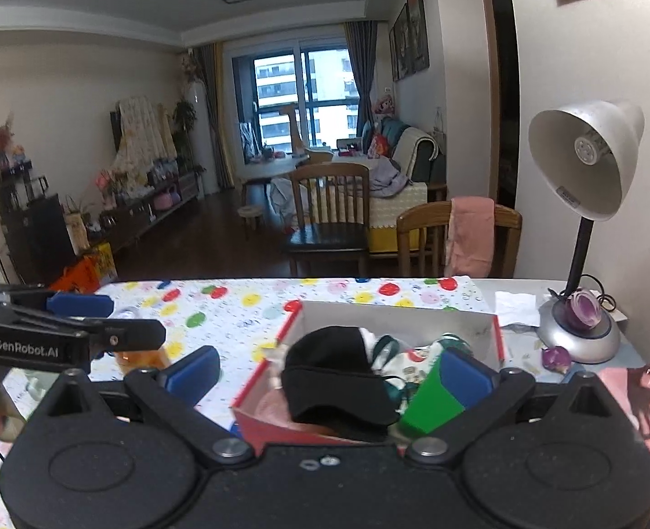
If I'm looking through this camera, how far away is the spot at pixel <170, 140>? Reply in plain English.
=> The spot at pixel <170, 140> lies at roughly 389 centimeters from the camera.
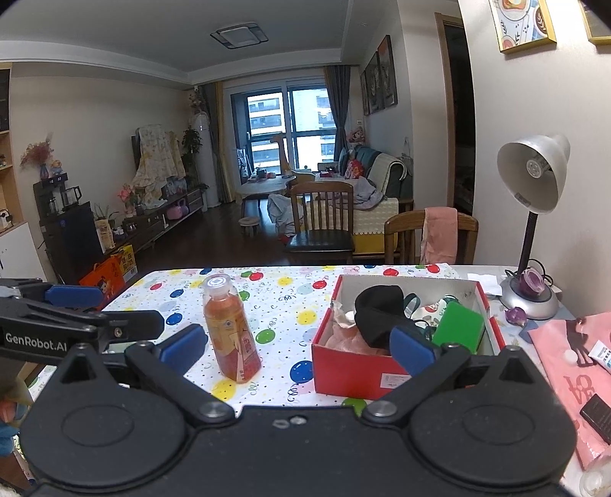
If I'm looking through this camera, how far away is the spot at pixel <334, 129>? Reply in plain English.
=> The spot at pixel <334, 129> lies at roughly 460 centimeters from the camera.
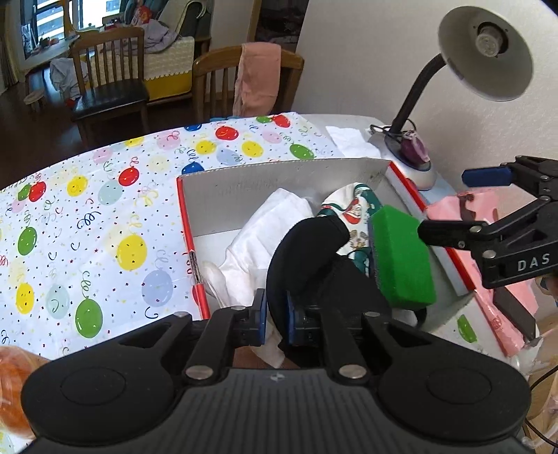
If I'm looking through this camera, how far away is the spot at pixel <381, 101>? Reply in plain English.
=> The spot at pixel <381, 101> lies at roughly 67 centimeters from the camera.
